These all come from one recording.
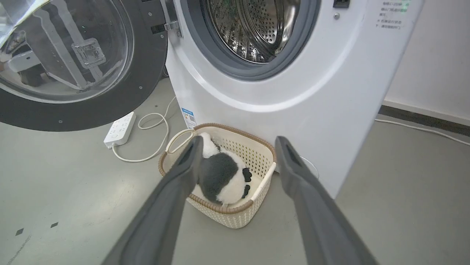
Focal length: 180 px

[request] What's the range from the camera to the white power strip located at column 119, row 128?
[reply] 0.871 m.
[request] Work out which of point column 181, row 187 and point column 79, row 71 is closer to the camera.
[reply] Point column 181, row 187.
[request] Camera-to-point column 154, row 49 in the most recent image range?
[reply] 0.484 m.
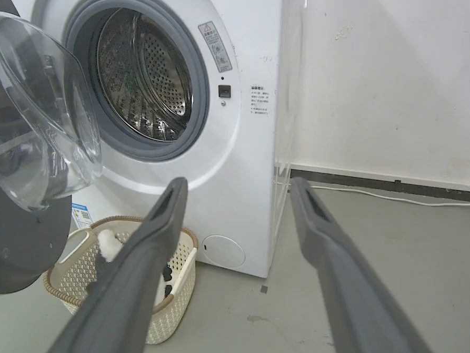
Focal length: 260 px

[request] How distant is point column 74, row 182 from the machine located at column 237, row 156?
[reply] 0.274 m.
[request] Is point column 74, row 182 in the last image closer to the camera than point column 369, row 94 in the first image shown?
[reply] No.
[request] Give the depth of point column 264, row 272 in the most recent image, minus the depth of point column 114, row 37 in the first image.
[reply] 0.224 m.
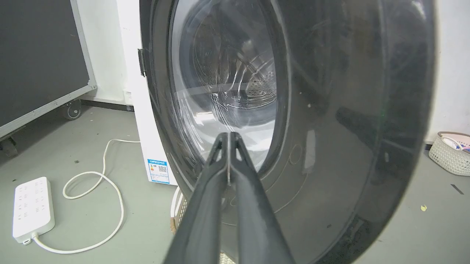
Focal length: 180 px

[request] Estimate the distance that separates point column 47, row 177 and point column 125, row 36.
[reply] 0.695 m.
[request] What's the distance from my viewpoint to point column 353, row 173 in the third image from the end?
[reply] 0.580 m.
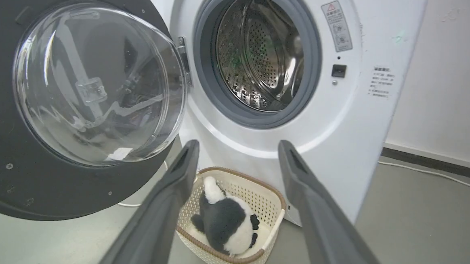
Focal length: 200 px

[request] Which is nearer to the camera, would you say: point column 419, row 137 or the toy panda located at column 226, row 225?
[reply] The toy panda located at column 226, row 225.
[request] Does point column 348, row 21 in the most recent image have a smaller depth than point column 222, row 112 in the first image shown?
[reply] Yes.
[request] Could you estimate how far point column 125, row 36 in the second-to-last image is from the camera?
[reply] 0.408 m.
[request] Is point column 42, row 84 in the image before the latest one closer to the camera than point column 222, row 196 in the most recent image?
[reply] No.
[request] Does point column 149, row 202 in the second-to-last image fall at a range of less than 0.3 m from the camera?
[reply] No.
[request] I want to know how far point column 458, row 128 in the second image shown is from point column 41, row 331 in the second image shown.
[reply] 1.297 m.
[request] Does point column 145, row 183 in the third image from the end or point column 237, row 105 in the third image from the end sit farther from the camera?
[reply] Point column 145, row 183 in the third image from the end.
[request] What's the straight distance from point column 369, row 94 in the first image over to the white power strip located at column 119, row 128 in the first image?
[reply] 0.974 m.
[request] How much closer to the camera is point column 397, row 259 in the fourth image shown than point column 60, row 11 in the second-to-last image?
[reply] 0.294 m.
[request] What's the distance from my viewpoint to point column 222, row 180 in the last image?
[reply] 0.654 m.
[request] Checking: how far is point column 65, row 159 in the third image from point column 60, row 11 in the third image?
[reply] 0.706 m.
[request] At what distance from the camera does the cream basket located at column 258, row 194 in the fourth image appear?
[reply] 0.593 m.
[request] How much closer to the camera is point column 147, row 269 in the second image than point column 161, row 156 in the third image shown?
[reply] 0.516 m.
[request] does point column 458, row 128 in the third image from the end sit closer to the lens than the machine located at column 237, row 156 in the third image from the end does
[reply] No.
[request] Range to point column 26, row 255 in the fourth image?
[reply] 0.588 m.
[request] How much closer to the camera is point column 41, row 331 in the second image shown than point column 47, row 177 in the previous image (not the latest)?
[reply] 0.106 m.
